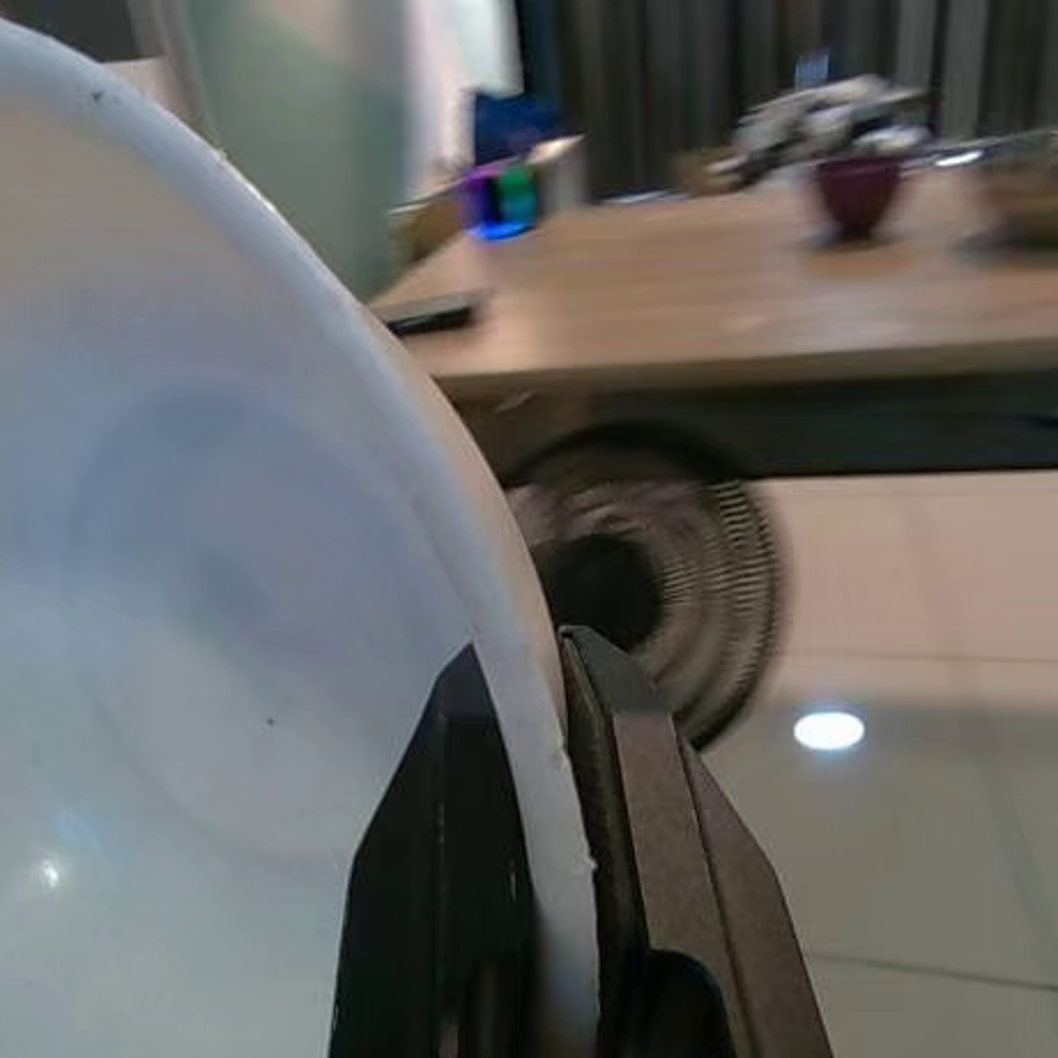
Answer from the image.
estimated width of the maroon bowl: 2.4 in
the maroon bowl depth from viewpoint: 32.2 in
